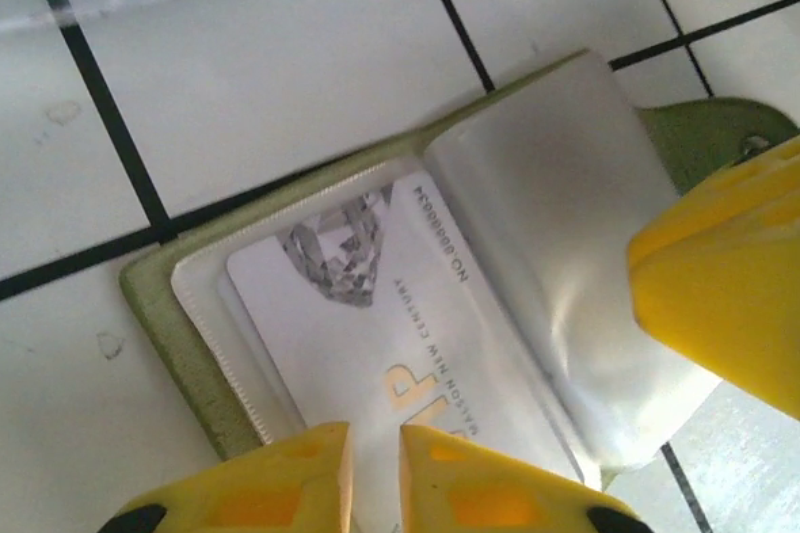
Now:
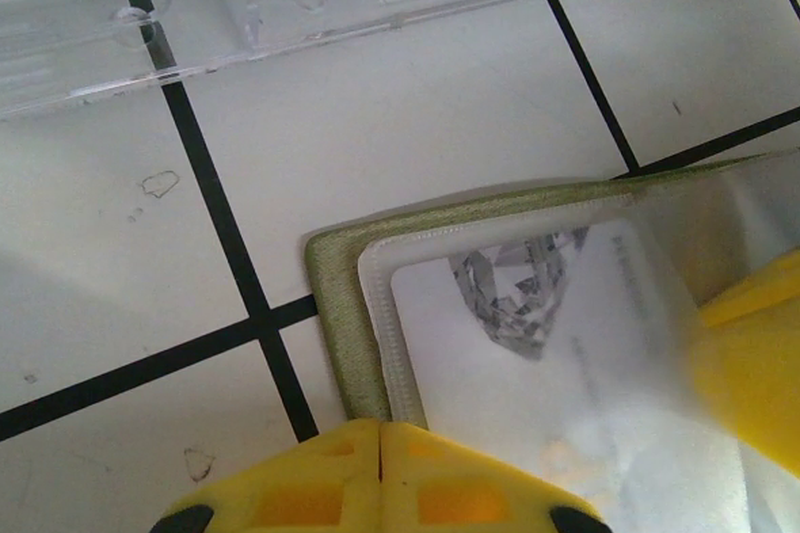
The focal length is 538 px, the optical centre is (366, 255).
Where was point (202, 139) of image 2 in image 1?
[100, 73]
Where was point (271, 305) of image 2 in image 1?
[170, 215]
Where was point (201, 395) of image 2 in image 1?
[109, 289]
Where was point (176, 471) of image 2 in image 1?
[91, 351]
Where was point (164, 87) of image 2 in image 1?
[62, 29]
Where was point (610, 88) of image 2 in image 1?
[475, 31]
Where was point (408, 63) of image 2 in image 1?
[289, 8]
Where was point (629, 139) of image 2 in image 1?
[492, 75]
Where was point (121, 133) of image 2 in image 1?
[24, 68]
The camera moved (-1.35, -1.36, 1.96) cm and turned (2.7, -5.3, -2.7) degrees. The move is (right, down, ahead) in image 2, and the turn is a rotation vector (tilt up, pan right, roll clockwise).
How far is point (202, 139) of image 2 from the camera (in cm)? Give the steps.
Match in image 1: (100, 73)
Lens distortion: small
With the camera's turn undone = (100, 73) rotated by (-2.7, 5.3, 2.7) degrees = (170, 97)
Parallax in y = 97 - 139 = -42 px
Pixels from centre = 97 - 255 = -158 px
Depth = (focal length * move down - pixels from centre * move ahead) / parallax = (538 * (-1.36) - (-158) * 1.96) / (-42) = (-731.68 - (-309.68)) / (-42) = -422 / (-42) = 10.0 cm
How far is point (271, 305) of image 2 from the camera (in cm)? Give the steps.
Match in image 1: (170, 215)
Lens distortion: small
With the camera's turn undone = (170, 215) rotated by (-2.7, 5.3, 2.7) degrees = (227, 233)
Parallax in y = 233 - 305 = -72 px
Pixels from centre = 233 - 255 = -22 px
Depth = (focal length * move down - pixels from centre * move ahead) / parallax = (538 * (-1.36) - (-22) * 1.96) / (-72) = (-731.68 - (-43.12)) / (-72) = -688.56 / (-72) = 9.6 cm
